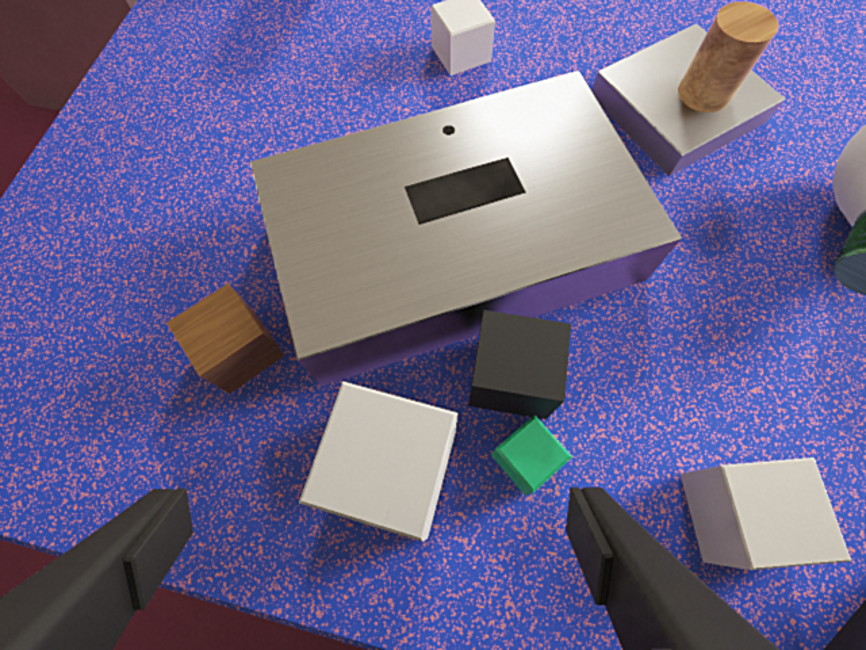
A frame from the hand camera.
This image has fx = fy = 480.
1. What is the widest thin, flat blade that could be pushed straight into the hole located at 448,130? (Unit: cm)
0.6
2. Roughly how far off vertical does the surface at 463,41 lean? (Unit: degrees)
0
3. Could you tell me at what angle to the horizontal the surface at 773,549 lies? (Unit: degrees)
0
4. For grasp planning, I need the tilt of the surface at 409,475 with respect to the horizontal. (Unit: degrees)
0
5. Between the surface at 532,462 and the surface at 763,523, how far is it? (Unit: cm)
7.0
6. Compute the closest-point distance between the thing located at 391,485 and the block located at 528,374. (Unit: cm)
1.2
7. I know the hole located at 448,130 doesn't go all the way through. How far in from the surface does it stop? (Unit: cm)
0.5
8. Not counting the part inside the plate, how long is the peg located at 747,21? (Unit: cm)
3.6
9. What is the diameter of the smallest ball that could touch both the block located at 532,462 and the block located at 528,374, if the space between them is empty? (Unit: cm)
0.3
